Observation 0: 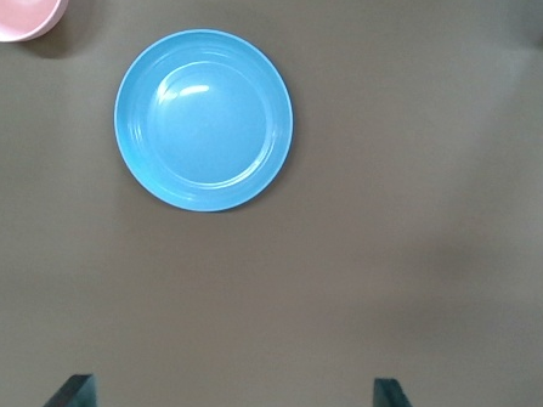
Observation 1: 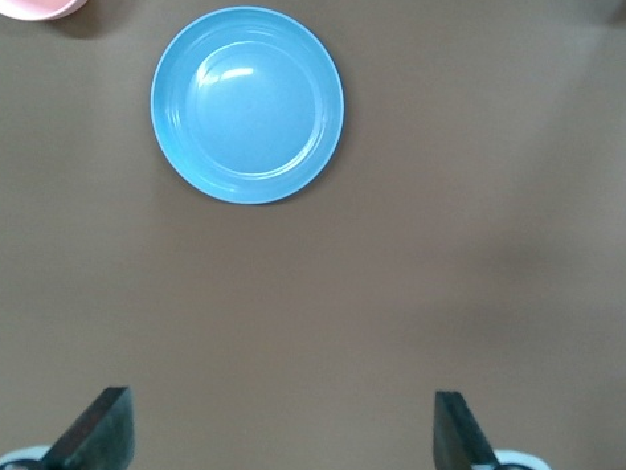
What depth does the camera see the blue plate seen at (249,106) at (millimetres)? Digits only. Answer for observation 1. 538
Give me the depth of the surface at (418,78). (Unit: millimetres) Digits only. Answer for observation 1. 530
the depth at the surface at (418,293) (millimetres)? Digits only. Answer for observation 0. 570
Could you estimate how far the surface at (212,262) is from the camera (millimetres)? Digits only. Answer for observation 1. 581
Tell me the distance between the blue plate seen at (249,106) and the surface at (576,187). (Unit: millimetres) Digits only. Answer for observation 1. 363
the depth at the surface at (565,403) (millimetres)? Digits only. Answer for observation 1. 599
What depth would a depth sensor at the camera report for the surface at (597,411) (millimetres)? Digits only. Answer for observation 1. 600
